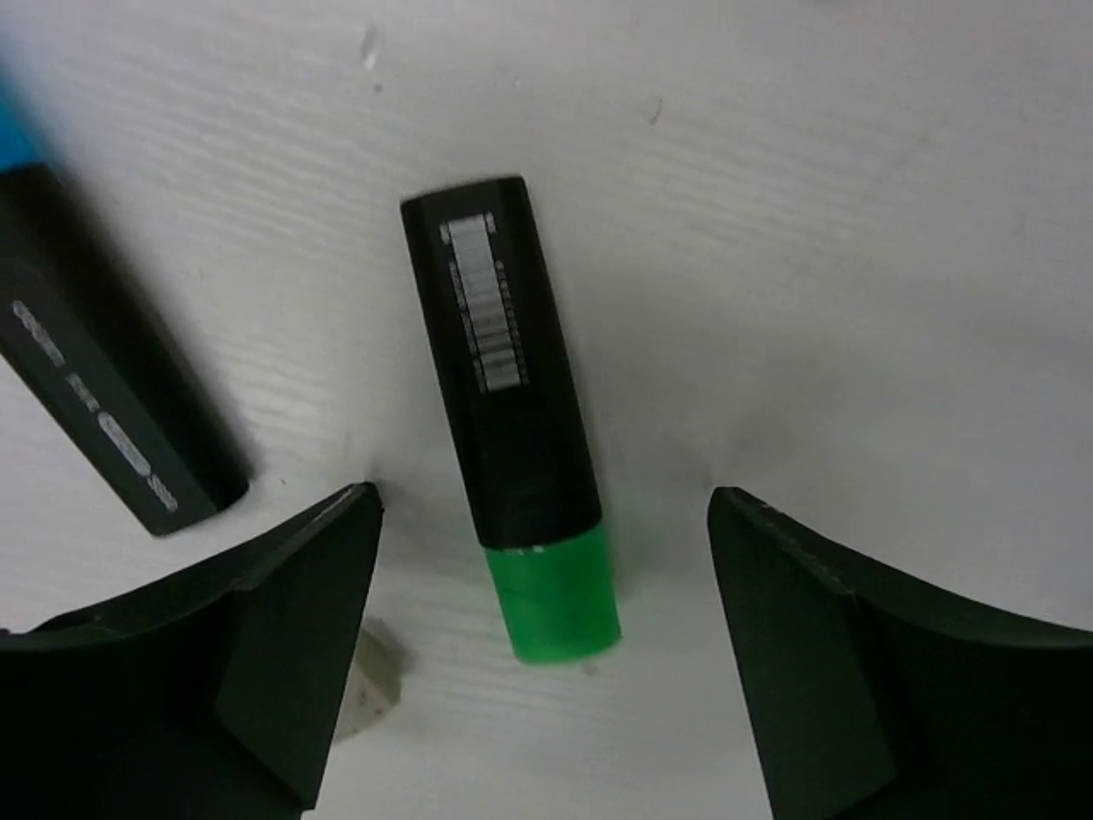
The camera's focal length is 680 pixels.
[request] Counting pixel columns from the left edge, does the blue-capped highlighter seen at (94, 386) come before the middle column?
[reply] Yes
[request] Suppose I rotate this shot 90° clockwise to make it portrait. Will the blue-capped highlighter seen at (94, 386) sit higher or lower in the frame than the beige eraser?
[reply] Higher
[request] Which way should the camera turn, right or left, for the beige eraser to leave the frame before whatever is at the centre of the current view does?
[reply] Right
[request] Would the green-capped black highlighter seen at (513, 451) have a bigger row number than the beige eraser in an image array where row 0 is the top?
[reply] No
